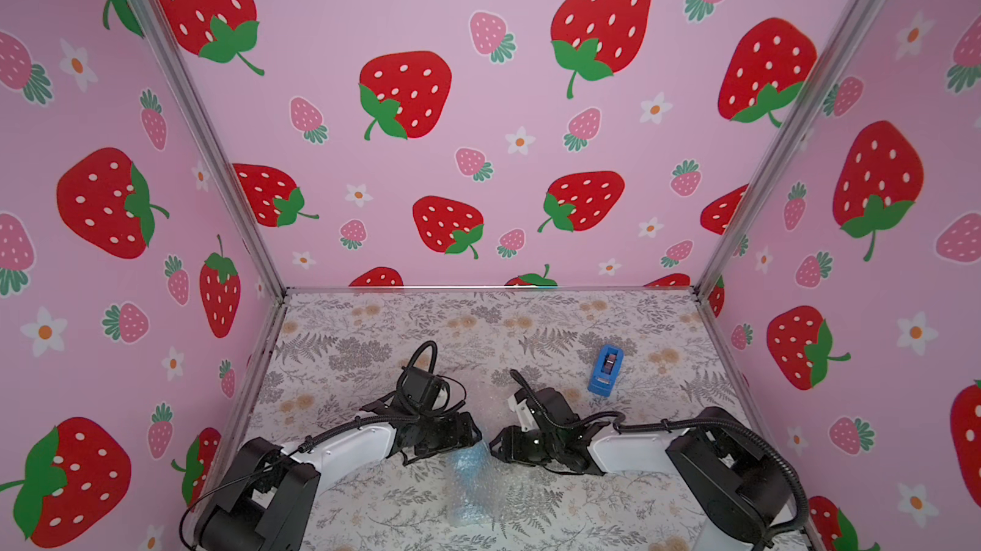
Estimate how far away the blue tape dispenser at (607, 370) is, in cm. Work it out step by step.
Edge pixels: (598, 395), (616, 344)
True size ~ 12.8 cm
Size in the image = sqrt((616 - 598)**2 + (395 - 344)**2) = 54 px
Focal length ~ 450 px
Distance from the camera = focal length * true size / size in the image = 450 * 12.8 / 54 = 106.7 cm
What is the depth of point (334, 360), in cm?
109.1
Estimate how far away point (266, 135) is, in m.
0.942
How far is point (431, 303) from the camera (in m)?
1.215
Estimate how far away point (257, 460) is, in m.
0.473
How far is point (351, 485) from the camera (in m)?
0.892
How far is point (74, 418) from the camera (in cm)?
62.3
